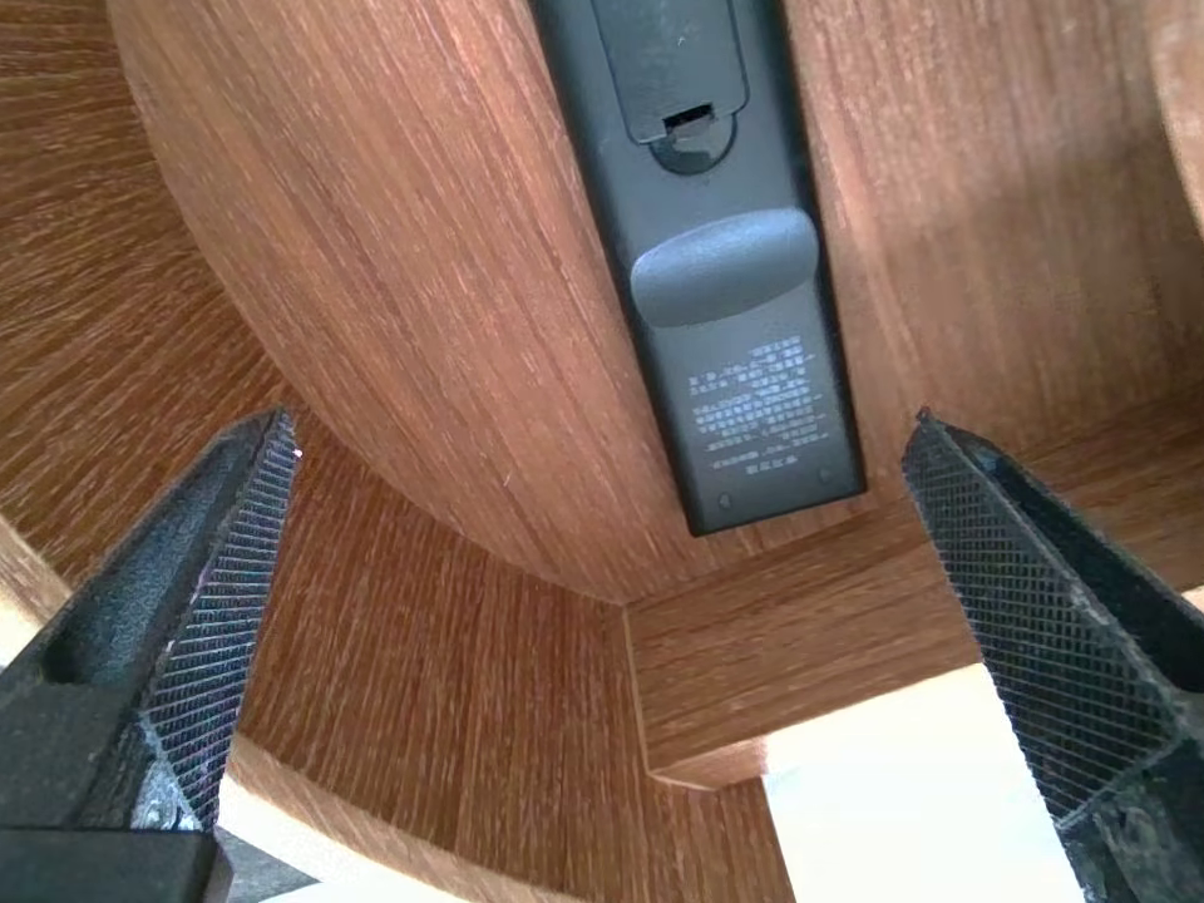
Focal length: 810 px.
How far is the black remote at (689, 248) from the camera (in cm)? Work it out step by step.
Real size ~ 4.8 cm
Edges: (612, 269), (817, 215)
Size in pixels = sqrt((817 - 612)**2 + (269 - 215)**2) = 212 px
Depth = focal length * real size / size in pixels = 810 * 4.8 / 212 = 18.3 cm
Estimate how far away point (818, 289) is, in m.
0.192
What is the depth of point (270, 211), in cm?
20.0
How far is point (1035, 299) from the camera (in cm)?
20.7
